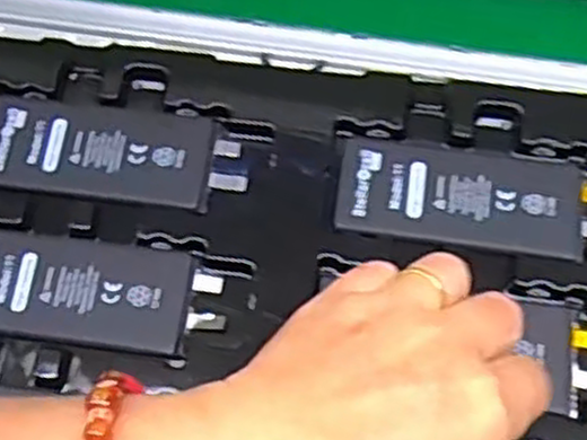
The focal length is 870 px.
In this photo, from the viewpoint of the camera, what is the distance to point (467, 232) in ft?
1.164

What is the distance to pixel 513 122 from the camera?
1.230ft

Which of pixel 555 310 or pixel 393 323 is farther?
pixel 555 310

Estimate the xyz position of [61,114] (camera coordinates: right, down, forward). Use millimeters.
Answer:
(-99, -45, 372)

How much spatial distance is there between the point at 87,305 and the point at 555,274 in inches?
7.20

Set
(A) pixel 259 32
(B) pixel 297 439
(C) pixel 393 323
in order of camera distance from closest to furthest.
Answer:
(B) pixel 297 439, (C) pixel 393 323, (A) pixel 259 32

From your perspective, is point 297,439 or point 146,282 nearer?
point 297,439

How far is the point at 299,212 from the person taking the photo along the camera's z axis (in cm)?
35.3

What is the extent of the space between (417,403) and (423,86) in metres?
0.178

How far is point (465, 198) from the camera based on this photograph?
14.20 inches

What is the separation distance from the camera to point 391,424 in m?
0.238

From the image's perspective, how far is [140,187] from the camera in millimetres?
358

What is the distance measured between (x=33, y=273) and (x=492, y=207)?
0.186 m

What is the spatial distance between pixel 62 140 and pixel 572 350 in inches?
8.71

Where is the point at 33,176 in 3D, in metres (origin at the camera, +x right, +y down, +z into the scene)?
(-0.109, -0.018, 0.360)

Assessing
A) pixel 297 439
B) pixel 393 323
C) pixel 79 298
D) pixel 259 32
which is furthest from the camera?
pixel 259 32

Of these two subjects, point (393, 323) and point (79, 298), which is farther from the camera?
point (79, 298)

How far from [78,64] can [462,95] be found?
16.5cm

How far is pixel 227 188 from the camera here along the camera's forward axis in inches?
14.26

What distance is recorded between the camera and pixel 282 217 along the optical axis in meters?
0.352

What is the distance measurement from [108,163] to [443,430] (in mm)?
188

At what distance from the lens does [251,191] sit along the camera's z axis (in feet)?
1.188

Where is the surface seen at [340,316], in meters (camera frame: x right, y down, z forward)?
(0.014, 0.030, 0.271)
